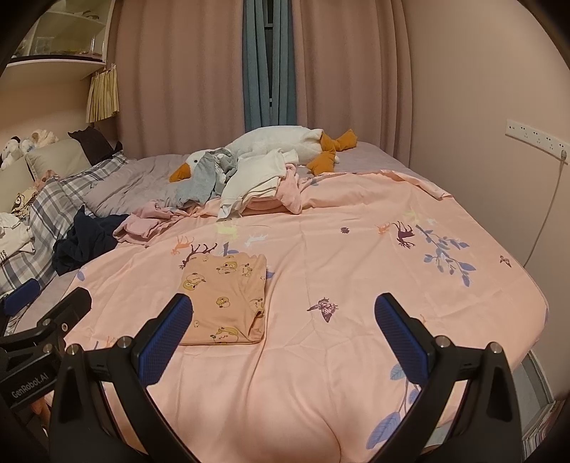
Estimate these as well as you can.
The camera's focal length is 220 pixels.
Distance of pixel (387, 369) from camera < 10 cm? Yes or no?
No
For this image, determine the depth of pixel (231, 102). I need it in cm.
125.8
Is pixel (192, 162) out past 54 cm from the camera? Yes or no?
Yes
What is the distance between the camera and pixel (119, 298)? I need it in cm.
39.5
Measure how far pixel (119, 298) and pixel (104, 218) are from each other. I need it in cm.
47.9
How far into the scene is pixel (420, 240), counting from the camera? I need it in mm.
548
